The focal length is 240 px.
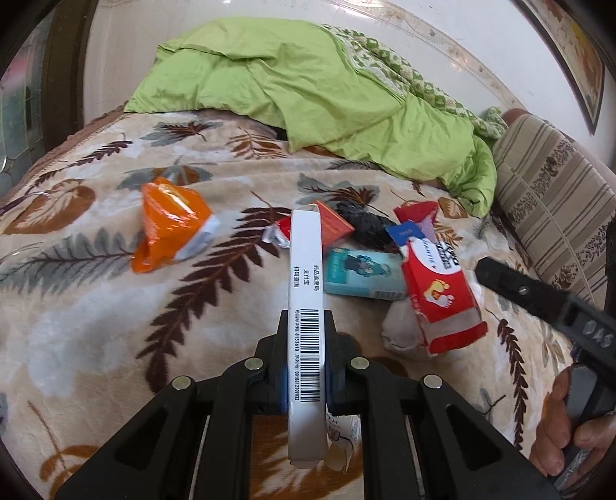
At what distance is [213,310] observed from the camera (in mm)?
163

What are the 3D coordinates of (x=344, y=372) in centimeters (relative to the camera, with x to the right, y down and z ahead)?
(1.3, 4.1, 7.6)

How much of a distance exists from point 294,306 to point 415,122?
0.640 m

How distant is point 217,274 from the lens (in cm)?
18.6

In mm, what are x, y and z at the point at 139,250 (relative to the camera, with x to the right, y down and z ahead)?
(-136, -5, 158)

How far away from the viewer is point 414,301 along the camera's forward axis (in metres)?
0.160

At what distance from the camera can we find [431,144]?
514 millimetres

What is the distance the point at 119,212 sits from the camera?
0.608ft

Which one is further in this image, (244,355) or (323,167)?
(323,167)

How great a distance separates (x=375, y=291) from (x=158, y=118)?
1.810 feet

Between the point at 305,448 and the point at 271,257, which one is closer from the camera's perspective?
the point at 305,448

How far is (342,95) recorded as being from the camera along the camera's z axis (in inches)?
16.65

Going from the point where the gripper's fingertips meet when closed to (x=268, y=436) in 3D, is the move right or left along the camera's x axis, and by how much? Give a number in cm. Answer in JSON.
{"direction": "left", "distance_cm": 2.3}

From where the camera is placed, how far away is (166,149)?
318 mm

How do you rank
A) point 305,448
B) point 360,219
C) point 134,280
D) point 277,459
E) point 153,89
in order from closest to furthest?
point 305,448 < point 277,459 < point 134,280 < point 360,219 < point 153,89

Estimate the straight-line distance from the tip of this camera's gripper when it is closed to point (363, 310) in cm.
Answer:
9.5

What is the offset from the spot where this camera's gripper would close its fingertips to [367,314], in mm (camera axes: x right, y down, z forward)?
(55, 18, 77)

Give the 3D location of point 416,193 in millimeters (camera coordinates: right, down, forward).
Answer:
(251, -146, 492)

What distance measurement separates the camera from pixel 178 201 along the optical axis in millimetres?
158

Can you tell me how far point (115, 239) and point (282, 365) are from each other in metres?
0.199

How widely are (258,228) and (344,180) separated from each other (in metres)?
0.222

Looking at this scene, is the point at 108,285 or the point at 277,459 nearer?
the point at 277,459

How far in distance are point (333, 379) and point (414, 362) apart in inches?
5.73

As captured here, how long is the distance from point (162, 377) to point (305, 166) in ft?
1.214

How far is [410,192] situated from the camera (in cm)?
48.0

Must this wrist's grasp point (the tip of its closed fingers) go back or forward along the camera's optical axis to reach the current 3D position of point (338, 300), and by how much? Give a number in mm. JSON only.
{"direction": "forward", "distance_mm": 79}

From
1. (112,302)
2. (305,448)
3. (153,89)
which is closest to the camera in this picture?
(305,448)
